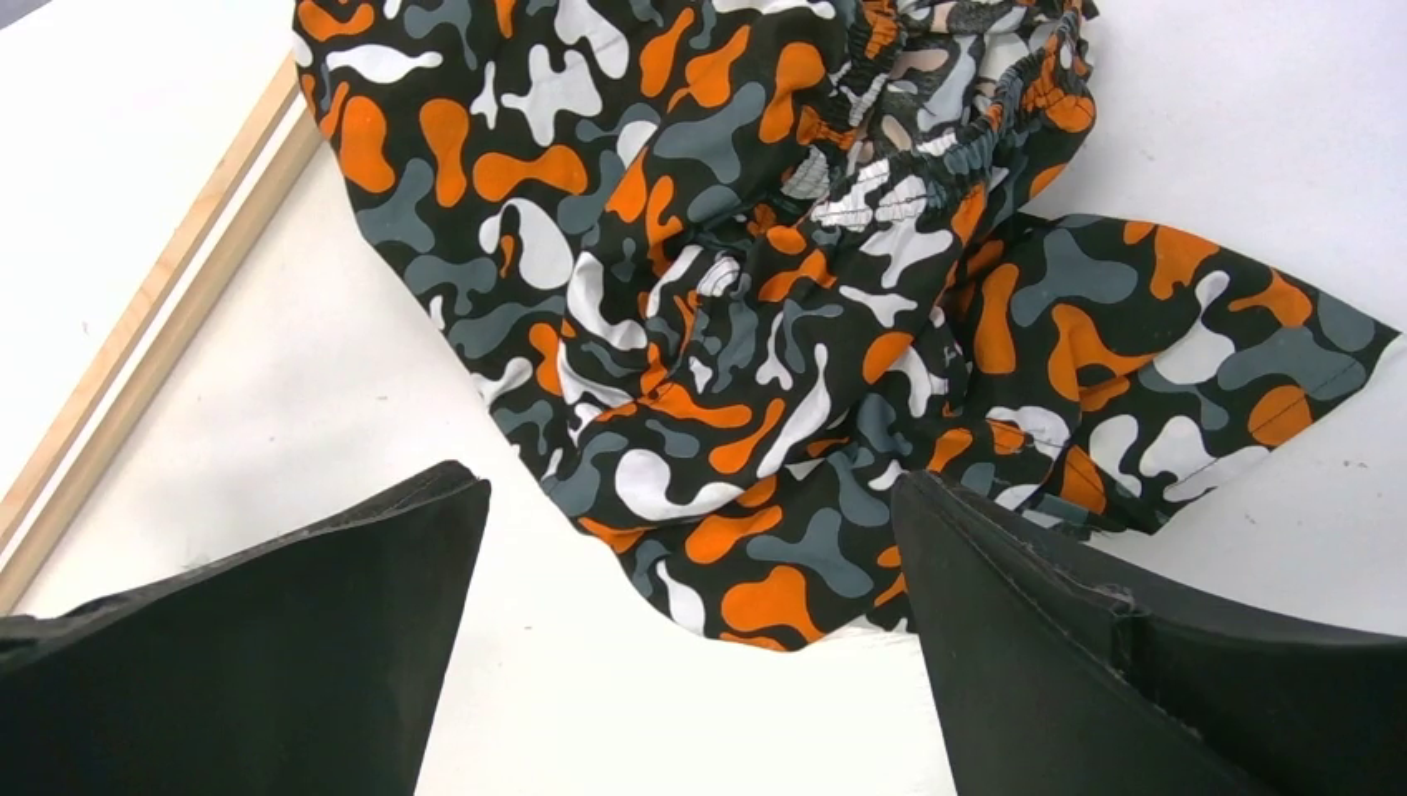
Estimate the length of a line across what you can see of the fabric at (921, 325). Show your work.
Real size ≈ 42.2 cm
Edges: (438, 325), (1382, 325)
Size in pixels = 1382 - 438 = 944 px
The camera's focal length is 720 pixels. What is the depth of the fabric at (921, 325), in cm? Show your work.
Distance = focal length · real size / size in pixels = 720 · 42.2 / 944 = 32.2 cm
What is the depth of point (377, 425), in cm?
44.5
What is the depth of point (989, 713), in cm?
10.2
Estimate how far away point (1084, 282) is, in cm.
31.2
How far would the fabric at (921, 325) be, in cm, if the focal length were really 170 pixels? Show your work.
Distance = focal length · real size / size in pixels = 170 · 42.2 / 944 = 7.6 cm
